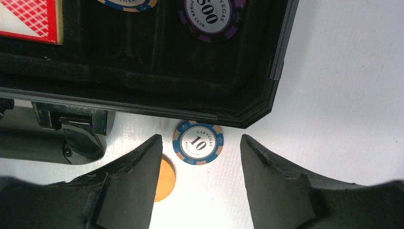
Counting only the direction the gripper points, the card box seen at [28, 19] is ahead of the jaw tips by 2.2 cm.
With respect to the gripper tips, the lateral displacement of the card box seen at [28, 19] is 8.7 cm left.
